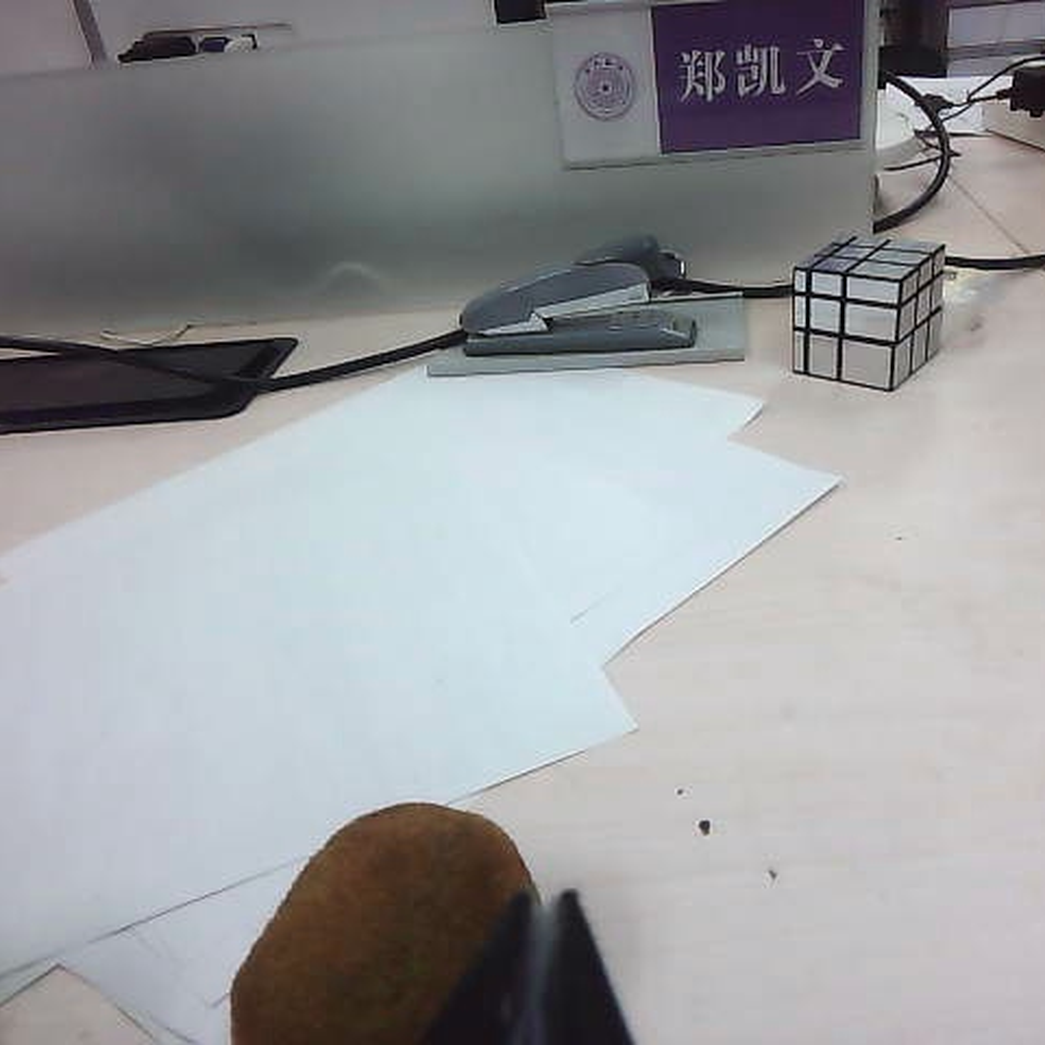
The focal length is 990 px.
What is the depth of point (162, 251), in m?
0.657
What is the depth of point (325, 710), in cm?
33.1
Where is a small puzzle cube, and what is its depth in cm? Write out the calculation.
Location: (867, 294)
Edge pixels: (796, 309), (942, 316)
Size in pixels = √((942 - 796)² + (316 - 309)²) = 146 px
Real size ≈ 7.6 cm
Depth = focal length · real size / size in pixels = 990 · 7.6 / 146 = 51.5 cm
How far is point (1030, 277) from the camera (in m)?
0.605
